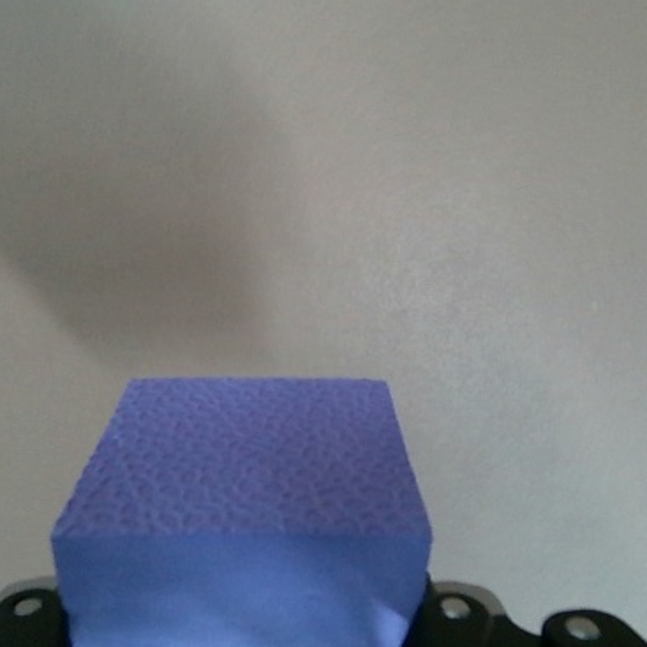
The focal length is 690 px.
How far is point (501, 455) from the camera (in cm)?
27.1
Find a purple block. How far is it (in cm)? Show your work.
Position in the image: (242, 540)
Edges: (55, 552), (429, 552)
Size in pixels = 429 - 55 = 374 px
Physical size ≈ 6.0 cm
Distance from the camera = focal length × physical size / size in pixels = 690 × 6.0 / 374 = 11.1 cm
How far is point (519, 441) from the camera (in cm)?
27.0
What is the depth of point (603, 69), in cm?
22.6
